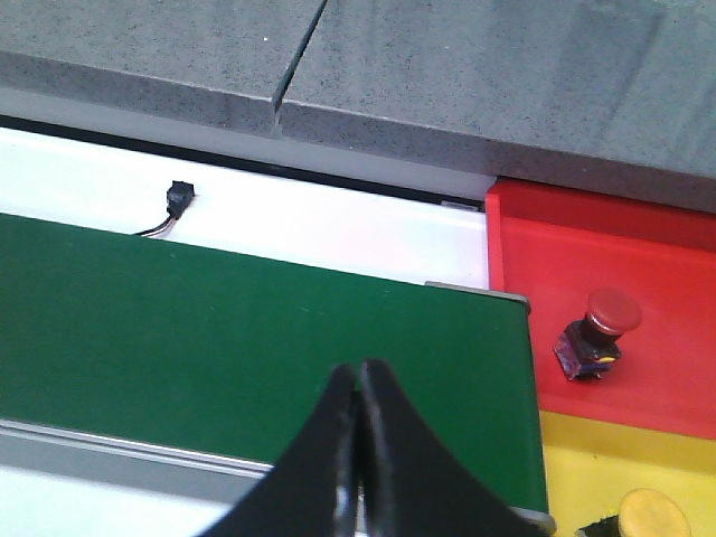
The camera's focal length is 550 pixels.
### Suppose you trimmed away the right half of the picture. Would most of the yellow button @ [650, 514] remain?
no

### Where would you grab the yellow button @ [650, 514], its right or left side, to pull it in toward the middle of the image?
left

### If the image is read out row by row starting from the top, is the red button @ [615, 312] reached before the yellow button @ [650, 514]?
yes

